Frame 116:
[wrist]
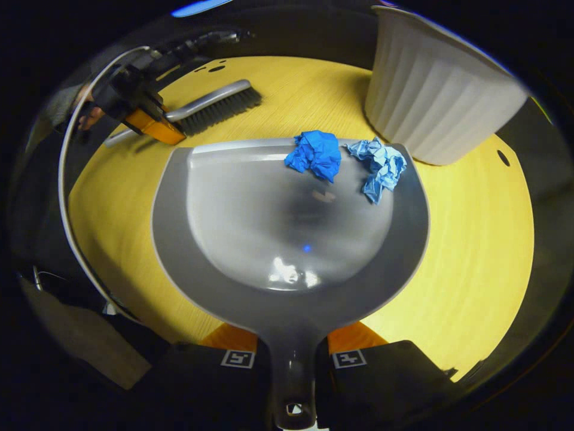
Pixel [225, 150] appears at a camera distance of 16.2cm.
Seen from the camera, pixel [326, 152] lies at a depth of 15.5cm.
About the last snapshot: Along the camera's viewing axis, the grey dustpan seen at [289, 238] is 15.4cm out.
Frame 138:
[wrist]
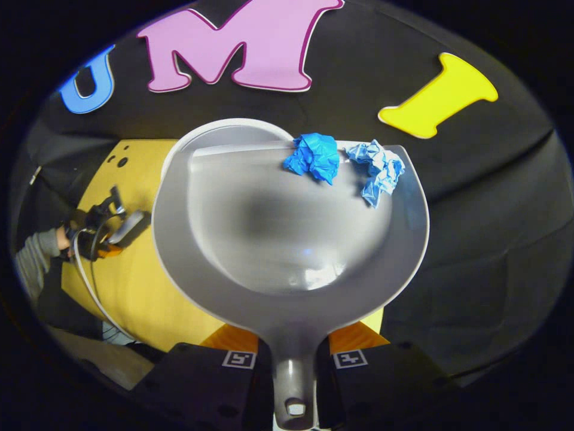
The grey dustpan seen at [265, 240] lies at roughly 15.1cm from the camera.
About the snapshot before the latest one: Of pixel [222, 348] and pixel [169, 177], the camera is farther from pixel [169, 177].
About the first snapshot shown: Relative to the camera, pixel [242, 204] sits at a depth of 16.2cm.
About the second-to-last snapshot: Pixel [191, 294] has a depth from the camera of 10.2cm.
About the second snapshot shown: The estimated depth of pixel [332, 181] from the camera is 15.6cm.
